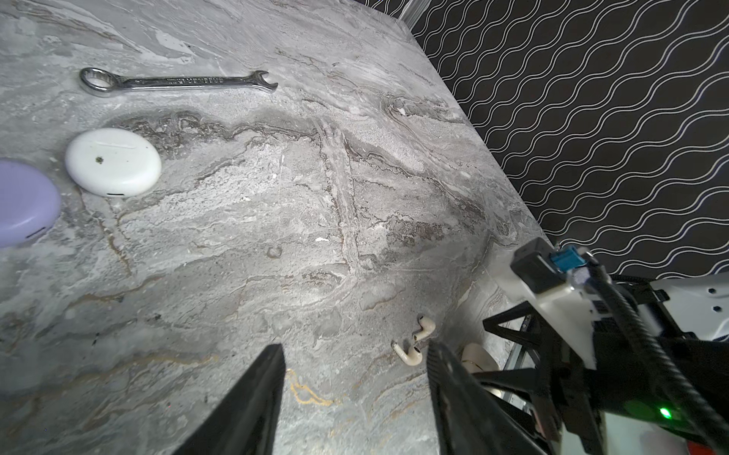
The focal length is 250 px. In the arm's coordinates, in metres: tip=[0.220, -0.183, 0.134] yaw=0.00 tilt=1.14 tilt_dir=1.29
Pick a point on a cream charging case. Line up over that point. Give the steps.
Cream charging case: pixel (112, 160)
Where the gripper would land: (262, 380)
Error right in the image ≈ -0.130 m
Error up in the image ≈ 0.115 m
Image right, in the arm's axes = (cos(yaw), sin(yaw)) = (cos(0.00), sin(0.00)) = (1.000, 0.000)
Image up, in the arm's axes = (-sin(yaw), cos(yaw)) = (0.000, 1.000)
Move = error right × image right + error up × image up = -0.130 × (1.000, 0.000) + 0.115 × (0.000, 1.000) = (-0.130, 0.115) m
Target = tip + move = (0.220, -0.183) + (-0.130, 0.115) = (0.090, -0.068) m
Distance to move = √((-0.130)² + 0.115²) = 0.174 m
Already lined up (within 0.02 m)? 0.174 ≥ 0.02, so no
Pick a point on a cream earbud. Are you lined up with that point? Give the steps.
Cream earbud: pixel (414, 357)
Where the gripper would land: (262, 380)
Error right in the image ≈ 0.146 m
Error up in the image ≈ 0.020 m
Image right, in the arm's axes = (cos(yaw), sin(yaw)) = (cos(0.00), sin(0.00)) = (1.000, 0.000)
Image up, in the arm's axes = (-sin(yaw), cos(yaw)) = (0.000, 1.000)
Move = error right × image right + error up × image up = 0.146 × (1.000, 0.000) + 0.020 × (0.000, 1.000) = (0.146, 0.020) m
Target = tip + move = (0.220, -0.183) + (0.146, 0.020) = (0.366, -0.163) m
Distance to move = √(0.146² + 0.020²) = 0.147 m
Lined up (within 0.02 m)? 0.147 ≥ 0.02, so no
